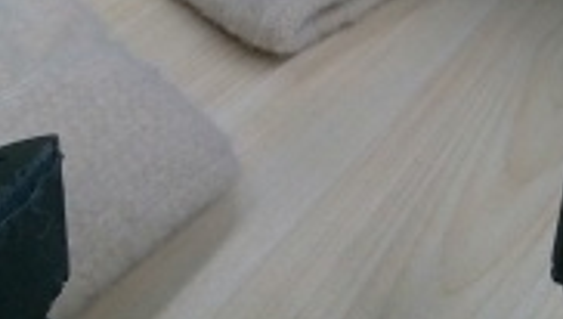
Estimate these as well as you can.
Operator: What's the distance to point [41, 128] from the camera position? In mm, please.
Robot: Close to 152 mm.
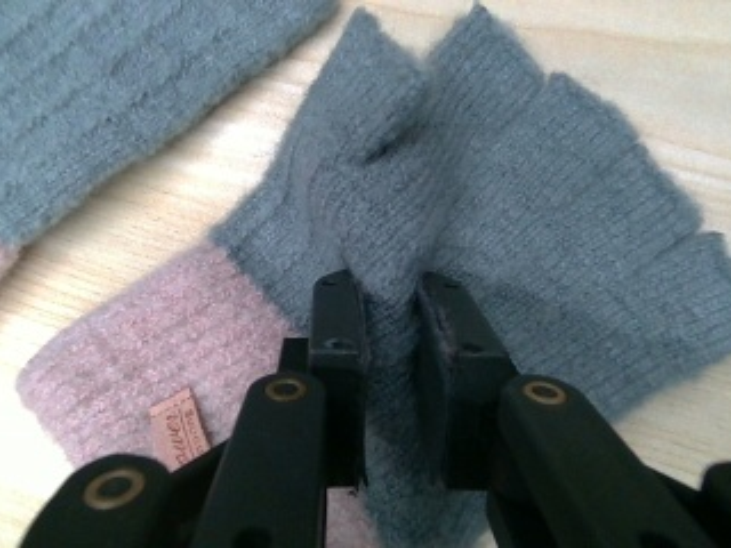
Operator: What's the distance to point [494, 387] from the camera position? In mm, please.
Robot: Close to 71 mm.
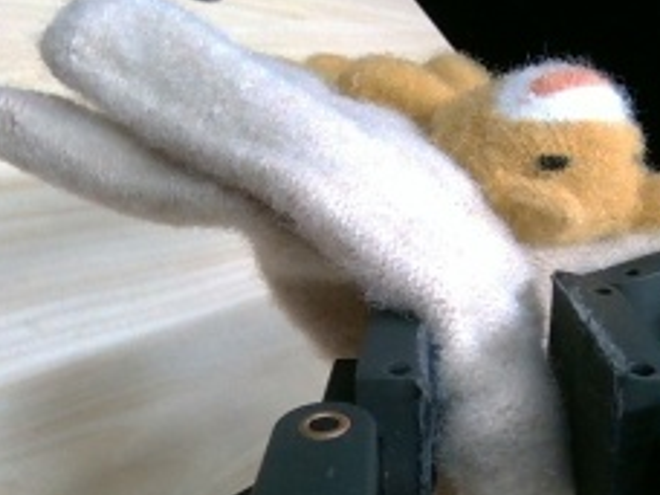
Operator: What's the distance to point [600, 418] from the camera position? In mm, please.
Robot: Close to 71 mm.
